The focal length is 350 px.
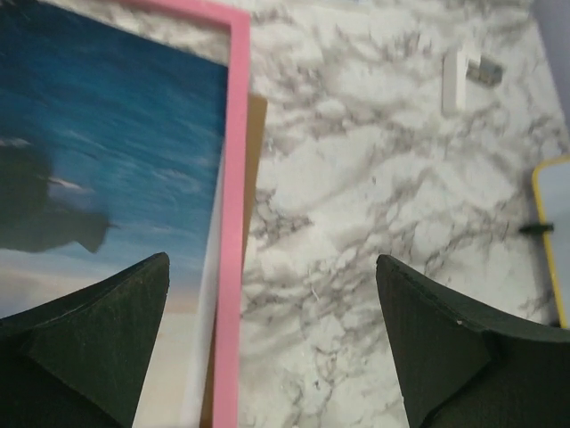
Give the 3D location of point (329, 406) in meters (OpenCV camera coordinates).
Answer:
(0.043, 0.196, 0.363)

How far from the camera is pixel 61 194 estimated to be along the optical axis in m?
0.30

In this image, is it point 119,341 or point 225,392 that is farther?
point 225,392

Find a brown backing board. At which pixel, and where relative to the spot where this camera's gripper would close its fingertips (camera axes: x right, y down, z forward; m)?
[257,135], offset (-0.026, -0.110, 0.234)

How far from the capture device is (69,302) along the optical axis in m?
0.09

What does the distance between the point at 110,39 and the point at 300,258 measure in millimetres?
289

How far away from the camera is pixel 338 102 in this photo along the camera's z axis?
43.7 centimetres

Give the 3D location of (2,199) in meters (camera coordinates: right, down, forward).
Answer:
(-0.232, -0.015, 0.281)

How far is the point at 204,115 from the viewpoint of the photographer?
360 mm

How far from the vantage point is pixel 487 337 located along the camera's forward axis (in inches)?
2.62

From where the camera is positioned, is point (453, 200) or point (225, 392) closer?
point (225, 392)

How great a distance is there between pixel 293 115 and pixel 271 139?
0.145 feet

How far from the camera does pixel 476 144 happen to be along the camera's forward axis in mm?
524

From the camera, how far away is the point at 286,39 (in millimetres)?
423

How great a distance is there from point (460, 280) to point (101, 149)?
0.45m

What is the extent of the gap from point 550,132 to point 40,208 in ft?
2.47

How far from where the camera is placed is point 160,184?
0.33m

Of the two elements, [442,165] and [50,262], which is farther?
[442,165]
